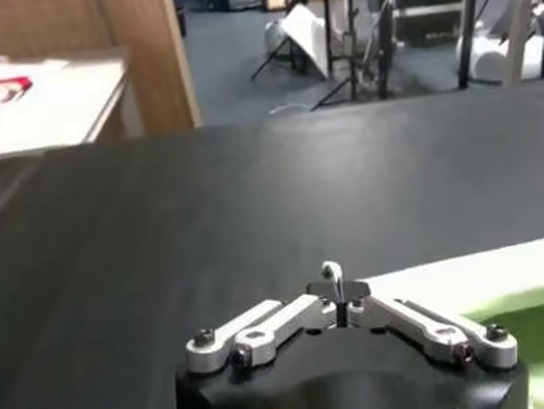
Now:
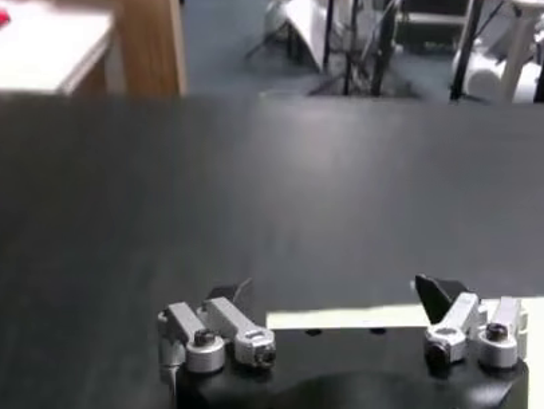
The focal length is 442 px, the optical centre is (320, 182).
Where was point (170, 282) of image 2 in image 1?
[213, 299]
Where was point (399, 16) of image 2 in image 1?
[396, 13]
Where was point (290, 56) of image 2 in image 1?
[294, 70]
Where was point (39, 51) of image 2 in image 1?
[62, 108]
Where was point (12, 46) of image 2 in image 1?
[38, 107]
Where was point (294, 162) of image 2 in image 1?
[310, 174]
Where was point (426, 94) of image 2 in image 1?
[434, 84]
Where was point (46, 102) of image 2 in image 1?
[75, 152]
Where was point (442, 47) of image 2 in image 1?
[444, 36]
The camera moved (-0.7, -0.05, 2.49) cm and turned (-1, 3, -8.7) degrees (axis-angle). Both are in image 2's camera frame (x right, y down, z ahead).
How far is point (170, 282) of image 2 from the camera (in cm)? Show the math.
Same point in image 1: (213, 299)
Lens distortion: small
With the camera's turn undone = (213, 299) rotated by (1, -3, 8.7) degrees = (173, 273)
Parallax in y = 273 − 282 = -9 px, too small to triangulate
Depth ≈ 28.8 cm
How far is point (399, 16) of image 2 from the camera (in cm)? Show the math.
Same point in image 1: (396, 13)
Lens distortion: small
With the camera's turn undone = (396, 13) rotated by (1, -3, 8.7) degrees = (398, 17)
Parallax in x = 398 − 399 = -1 px, too small to triangulate
Depth ≈ 388.6 cm
